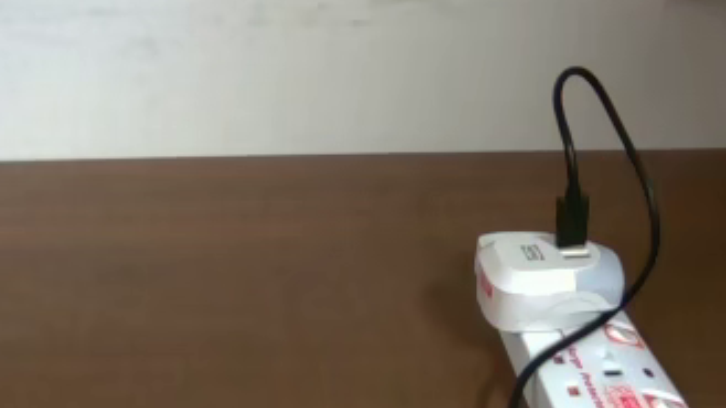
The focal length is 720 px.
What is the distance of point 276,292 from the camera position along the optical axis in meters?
0.436

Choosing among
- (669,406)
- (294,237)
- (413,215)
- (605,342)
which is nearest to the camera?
(669,406)

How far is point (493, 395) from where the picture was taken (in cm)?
36.1

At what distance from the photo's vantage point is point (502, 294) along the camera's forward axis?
359 mm

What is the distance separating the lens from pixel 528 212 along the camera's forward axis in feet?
1.781

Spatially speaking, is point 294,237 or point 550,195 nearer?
point 294,237

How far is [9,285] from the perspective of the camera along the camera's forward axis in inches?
17.02

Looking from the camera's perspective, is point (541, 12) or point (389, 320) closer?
point (389, 320)

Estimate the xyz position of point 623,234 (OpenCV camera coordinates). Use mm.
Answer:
(183, 23, 520)

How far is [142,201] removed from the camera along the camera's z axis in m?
0.542

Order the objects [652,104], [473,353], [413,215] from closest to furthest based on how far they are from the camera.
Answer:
[473,353] → [413,215] → [652,104]

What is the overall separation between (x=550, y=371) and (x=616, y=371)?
0.101 feet

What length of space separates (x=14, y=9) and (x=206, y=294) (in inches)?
11.73

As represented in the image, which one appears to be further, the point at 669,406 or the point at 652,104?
the point at 652,104

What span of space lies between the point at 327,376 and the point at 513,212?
231mm

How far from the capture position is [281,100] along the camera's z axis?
607mm

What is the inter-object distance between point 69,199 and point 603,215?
0.407 meters

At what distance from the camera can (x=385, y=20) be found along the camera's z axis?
0.586 metres

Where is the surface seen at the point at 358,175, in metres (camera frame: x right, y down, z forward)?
(-0.005, -0.023, 0.596)

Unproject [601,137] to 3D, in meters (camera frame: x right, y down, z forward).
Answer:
(0.209, -0.058, 0.652)

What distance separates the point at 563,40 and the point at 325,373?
1.227 ft

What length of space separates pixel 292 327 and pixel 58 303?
14.4 cm

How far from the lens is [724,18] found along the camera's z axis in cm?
61.5
